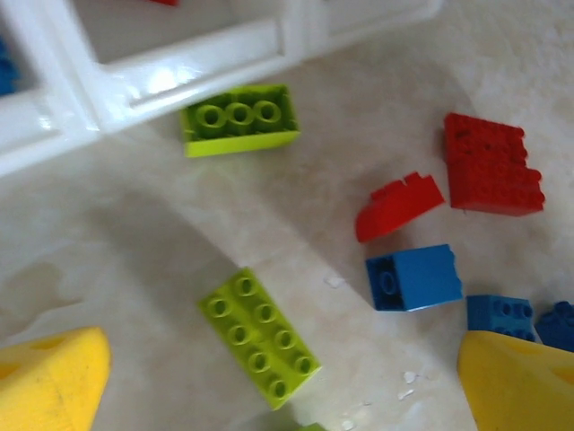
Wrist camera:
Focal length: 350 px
(1) Please say whether the blue lego located at (415,278) lies to the right of the robot's hand.
Solution: yes
(2) Please say whether the blue block located at (554,325) lies to the right of the robot's hand.
Solution: yes
(3) Please say whether the red curved lego located at (401,201) lies to the right of the robot's hand.
Solution: yes
(4) In the approach direction, what's the distance between the fingertips and the blue lego located at (415,278)?
Solution: about 8.8 cm
